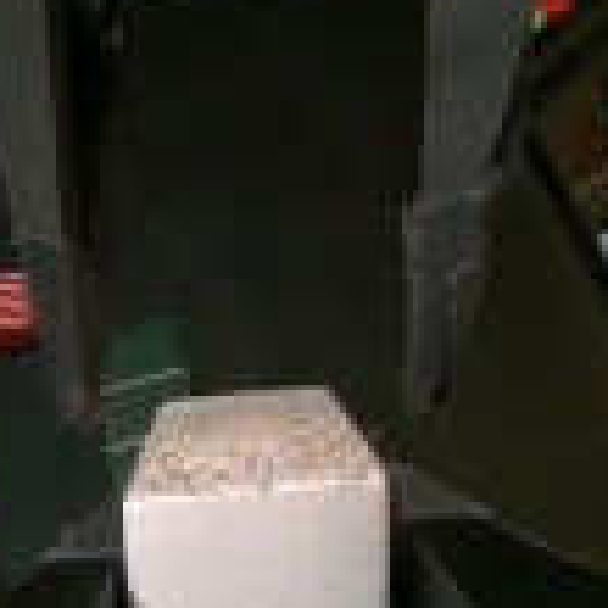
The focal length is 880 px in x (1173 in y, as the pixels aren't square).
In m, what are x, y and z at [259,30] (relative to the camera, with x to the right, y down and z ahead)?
(-0.027, -0.120, 0.522)

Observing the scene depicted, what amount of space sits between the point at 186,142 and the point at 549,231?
19.1cm

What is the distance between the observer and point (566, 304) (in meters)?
0.428

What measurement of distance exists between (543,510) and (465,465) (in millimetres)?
35

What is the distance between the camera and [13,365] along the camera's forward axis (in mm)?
399

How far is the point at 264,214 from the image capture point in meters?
0.451

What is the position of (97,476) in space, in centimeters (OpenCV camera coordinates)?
(-9.0, 5.6, 37.3)

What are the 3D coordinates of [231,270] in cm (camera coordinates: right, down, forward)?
(-3.6, -1.2, 43.2)

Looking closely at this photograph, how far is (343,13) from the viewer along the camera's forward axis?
533 millimetres

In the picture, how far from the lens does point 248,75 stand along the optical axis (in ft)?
1.649

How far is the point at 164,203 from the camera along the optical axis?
0.451 m

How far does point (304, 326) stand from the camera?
41.8cm

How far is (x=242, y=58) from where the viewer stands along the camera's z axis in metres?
0.509

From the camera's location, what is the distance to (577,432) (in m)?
0.392

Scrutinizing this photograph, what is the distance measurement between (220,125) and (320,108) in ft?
0.185
